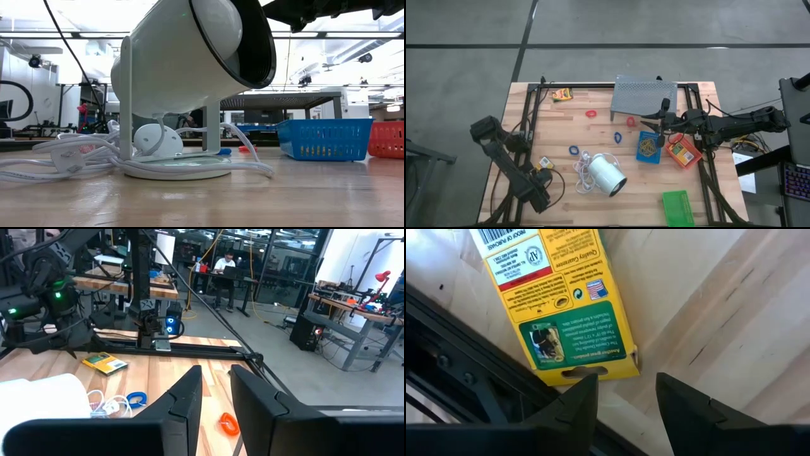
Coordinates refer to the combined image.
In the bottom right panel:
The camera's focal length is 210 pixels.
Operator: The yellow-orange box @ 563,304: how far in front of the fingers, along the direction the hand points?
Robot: 0.015 meters
